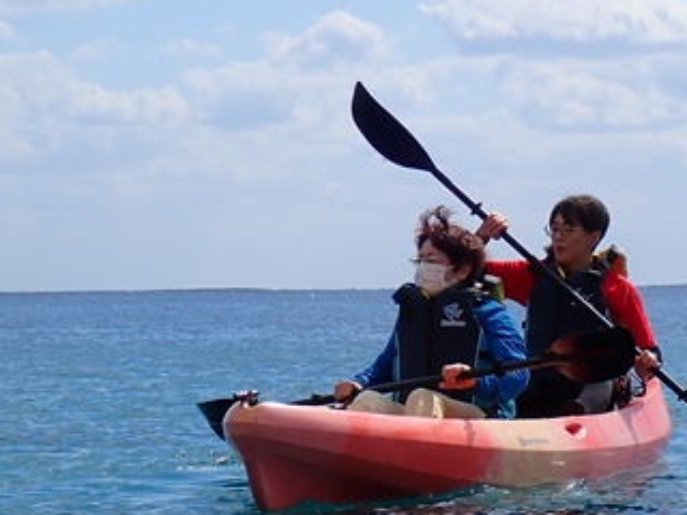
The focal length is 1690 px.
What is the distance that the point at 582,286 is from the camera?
11.7 metres

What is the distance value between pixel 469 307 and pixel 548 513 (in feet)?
4.52

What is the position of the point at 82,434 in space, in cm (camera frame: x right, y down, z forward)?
(-295, 200, 1949)

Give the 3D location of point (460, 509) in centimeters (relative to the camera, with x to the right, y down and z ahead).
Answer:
(72, 155, 1048)

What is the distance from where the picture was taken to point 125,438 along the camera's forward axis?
18726mm

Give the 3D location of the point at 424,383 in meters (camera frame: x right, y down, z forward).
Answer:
(0.51, 0.79, 10.70)

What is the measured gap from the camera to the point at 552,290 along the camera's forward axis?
11763 mm

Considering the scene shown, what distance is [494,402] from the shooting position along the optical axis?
11238 mm

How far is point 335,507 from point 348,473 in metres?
0.38

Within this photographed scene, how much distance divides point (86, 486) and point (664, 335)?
49.5 meters

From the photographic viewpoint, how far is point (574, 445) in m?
11.3

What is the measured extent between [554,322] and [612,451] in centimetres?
101

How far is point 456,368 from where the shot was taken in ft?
33.6

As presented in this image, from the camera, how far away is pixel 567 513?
35.0 feet

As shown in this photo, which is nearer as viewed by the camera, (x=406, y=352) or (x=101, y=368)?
(x=406, y=352)

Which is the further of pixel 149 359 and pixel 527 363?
pixel 149 359

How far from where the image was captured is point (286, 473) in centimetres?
1030

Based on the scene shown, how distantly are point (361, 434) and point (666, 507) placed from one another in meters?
2.50

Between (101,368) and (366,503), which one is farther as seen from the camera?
(101,368)

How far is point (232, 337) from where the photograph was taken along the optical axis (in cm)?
6202

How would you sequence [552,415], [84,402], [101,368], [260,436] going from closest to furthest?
[260,436], [552,415], [84,402], [101,368]

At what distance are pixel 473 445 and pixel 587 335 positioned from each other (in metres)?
1.14

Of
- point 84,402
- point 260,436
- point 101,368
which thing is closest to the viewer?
point 260,436
